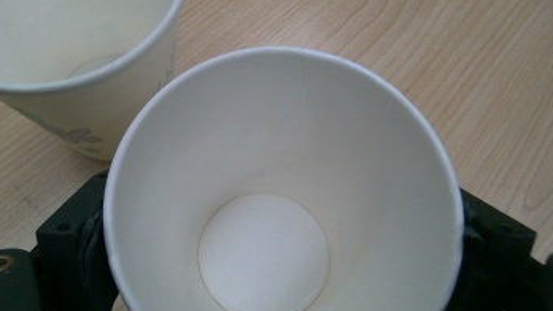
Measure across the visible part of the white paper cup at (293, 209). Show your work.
Real size ~ 7.0 cm
Opposite edges: (105, 209), (461, 209)
Size in pixels = 461 - 105 = 356 px
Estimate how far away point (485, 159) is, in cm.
16.9
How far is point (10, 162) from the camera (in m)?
0.151
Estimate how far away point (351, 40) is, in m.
0.182
